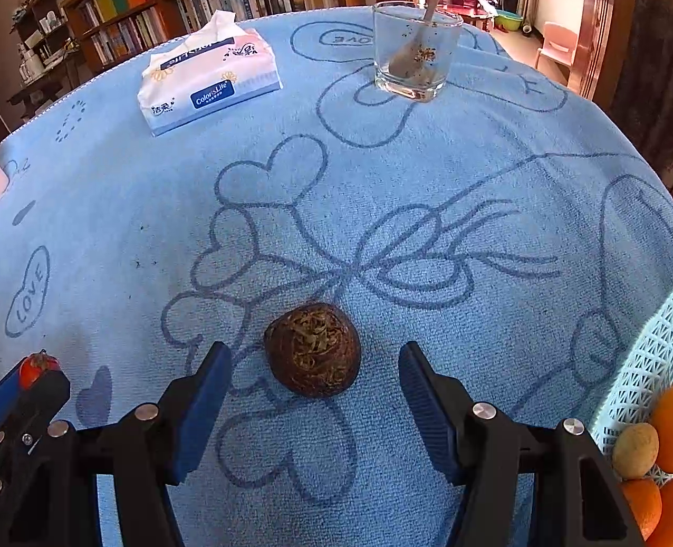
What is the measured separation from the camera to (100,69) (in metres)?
1.25

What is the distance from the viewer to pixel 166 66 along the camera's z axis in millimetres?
215

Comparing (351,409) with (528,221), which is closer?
(351,409)

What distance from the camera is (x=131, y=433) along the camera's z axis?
0.06 m

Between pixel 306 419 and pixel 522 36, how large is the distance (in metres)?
4.21

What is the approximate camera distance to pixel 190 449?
0.07m

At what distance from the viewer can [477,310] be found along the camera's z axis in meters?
0.14

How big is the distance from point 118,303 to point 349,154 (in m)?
0.17

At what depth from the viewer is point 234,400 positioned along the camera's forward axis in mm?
130

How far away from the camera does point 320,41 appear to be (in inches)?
11.80

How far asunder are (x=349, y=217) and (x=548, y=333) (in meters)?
0.12

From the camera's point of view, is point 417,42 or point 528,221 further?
point 417,42

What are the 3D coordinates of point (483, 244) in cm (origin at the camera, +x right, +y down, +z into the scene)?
(7.8, -1.5, 16.0)

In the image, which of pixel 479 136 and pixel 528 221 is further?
pixel 479 136

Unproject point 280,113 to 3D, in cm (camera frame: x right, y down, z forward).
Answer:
(-4.3, -12.6, 23.0)

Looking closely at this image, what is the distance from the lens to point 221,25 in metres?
0.22

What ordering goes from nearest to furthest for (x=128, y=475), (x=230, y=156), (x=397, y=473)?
(x=128, y=475), (x=397, y=473), (x=230, y=156)

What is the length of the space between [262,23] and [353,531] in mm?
479

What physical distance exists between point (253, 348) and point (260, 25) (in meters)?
0.39

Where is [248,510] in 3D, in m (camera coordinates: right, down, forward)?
(-0.034, 0.099, 0.105)

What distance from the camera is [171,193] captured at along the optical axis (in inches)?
7.71

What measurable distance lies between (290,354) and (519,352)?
0.339ft

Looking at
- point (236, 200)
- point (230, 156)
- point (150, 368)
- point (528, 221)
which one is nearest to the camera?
point (150, 368)
